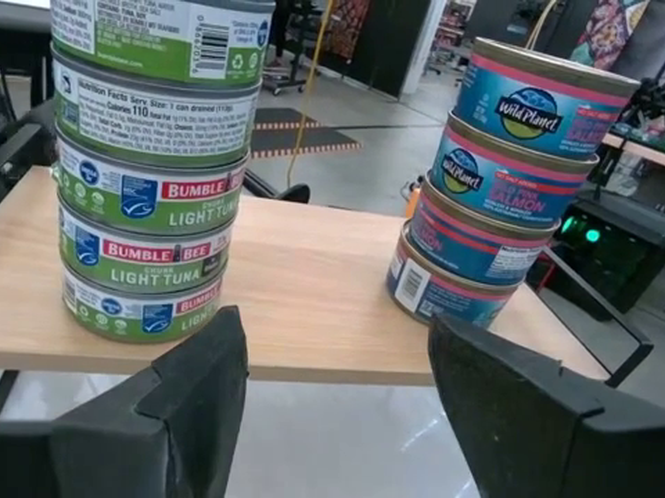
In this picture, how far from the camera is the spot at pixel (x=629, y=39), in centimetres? 384.2
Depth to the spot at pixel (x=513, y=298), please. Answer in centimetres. 38.0
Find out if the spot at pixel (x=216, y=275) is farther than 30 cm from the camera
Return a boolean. false
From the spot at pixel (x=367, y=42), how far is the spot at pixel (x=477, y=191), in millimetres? 5973
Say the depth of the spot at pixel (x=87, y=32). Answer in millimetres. 136
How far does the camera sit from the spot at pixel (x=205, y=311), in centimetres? 22.8
